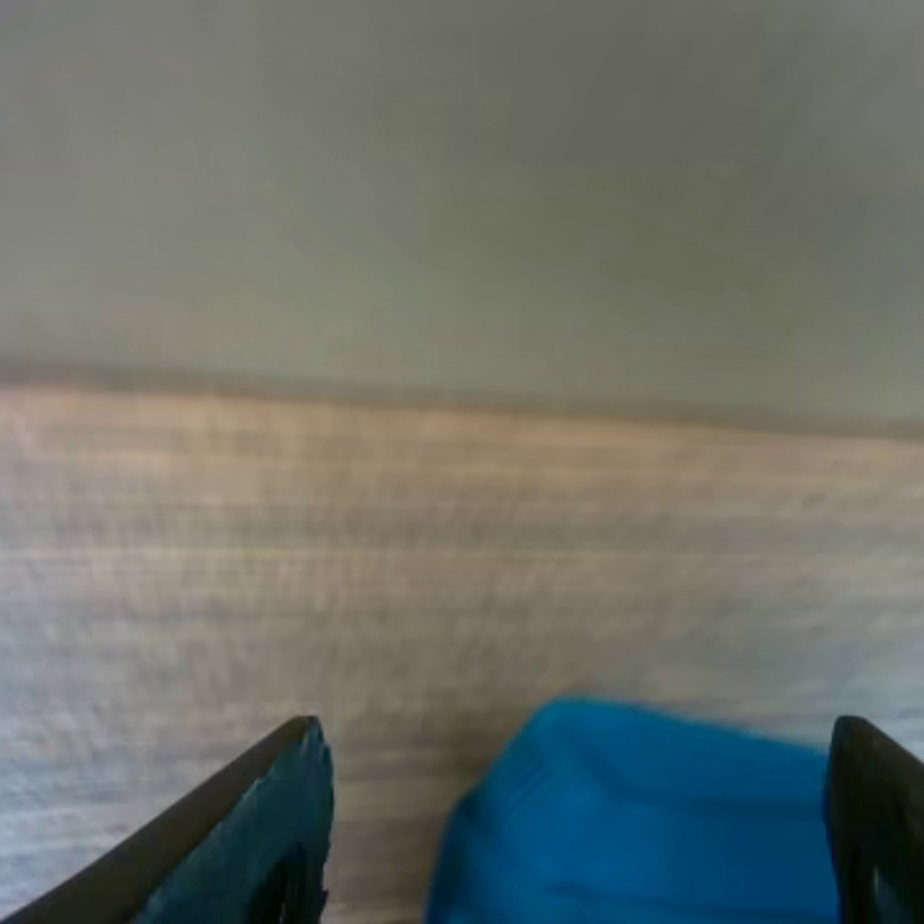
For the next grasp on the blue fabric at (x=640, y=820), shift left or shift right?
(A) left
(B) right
B
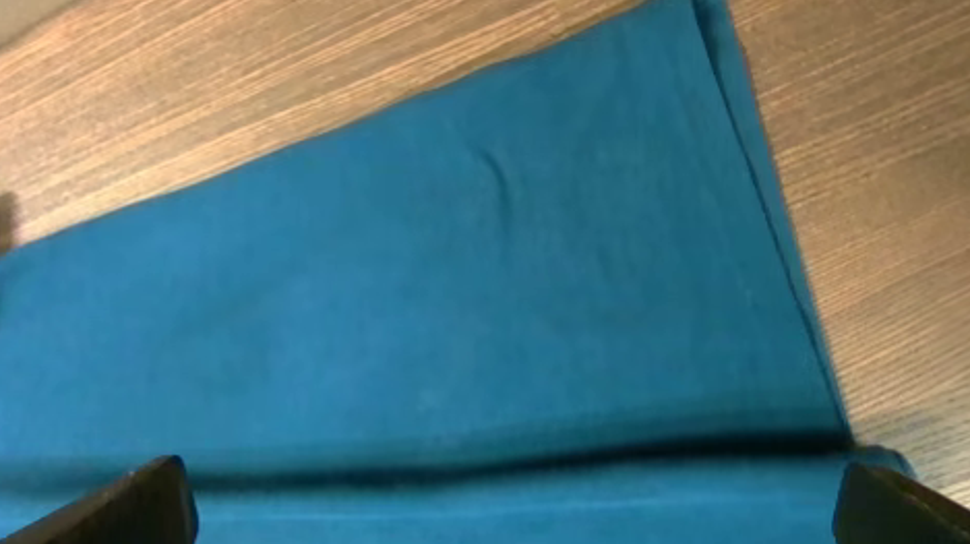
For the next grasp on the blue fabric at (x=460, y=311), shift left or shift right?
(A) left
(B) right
A
